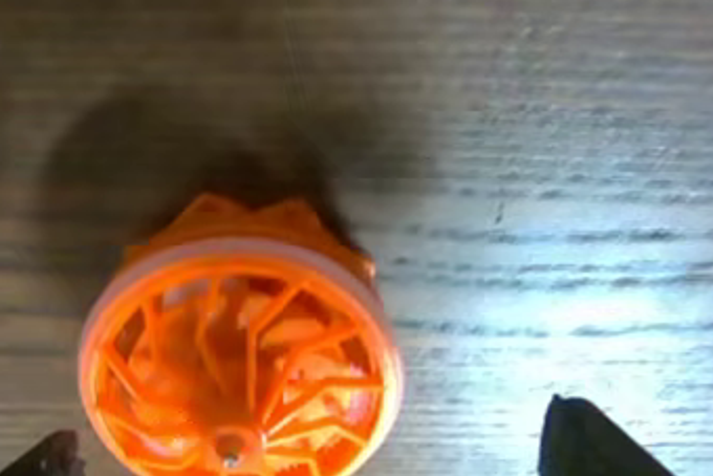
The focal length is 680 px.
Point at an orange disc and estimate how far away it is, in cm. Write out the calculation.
Position in the image: (244, 378)
Edges: (136, 253), (354, 471)
Size in pixels = sqrt((354 - 136)^2 + (471 - 253)^2) = 308 px
True size: about 4.9 cm
Depth = focal length * true size / size in pixels = 680 * 4.9 / 308 = 10.8 cm
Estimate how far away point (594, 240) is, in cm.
12.0
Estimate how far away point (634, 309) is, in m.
0.126
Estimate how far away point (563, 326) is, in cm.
12.7
